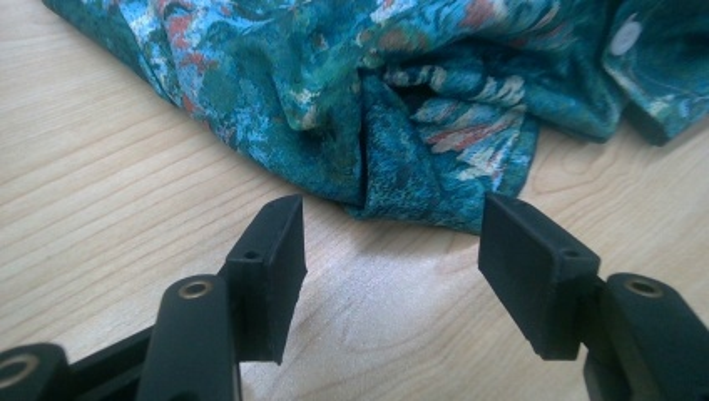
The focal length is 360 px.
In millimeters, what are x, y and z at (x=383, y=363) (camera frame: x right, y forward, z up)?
(10, 119, -54)

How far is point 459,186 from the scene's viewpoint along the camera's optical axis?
0.140 m

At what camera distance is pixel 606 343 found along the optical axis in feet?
0.213

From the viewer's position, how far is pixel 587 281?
69mm

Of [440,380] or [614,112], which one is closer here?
[440,380]

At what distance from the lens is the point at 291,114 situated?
0.129 meters

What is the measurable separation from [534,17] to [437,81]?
3.9 centimetres

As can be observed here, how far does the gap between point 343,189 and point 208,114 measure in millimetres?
64

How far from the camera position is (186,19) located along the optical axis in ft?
0.484

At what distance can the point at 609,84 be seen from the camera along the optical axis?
15.7 cm

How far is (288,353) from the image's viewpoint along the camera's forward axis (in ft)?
0.393

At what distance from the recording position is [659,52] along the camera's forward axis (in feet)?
0.524

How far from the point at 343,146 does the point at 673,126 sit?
140 mm

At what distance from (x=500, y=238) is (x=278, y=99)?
9.4 centimetres

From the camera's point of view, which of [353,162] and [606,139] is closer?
[353,162]

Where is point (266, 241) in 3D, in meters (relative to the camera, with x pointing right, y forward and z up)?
(-0.019, 0.077, -0.009)

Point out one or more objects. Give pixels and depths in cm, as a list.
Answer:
- folded hem [418, 192]: 13.0 cm
